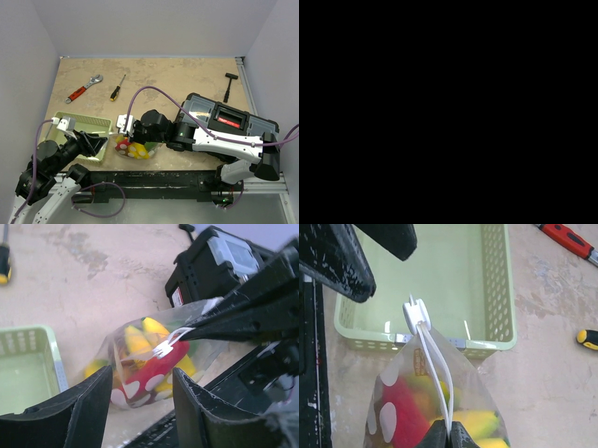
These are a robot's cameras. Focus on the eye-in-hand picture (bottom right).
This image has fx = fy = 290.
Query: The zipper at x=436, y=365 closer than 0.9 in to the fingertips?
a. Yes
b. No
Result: b
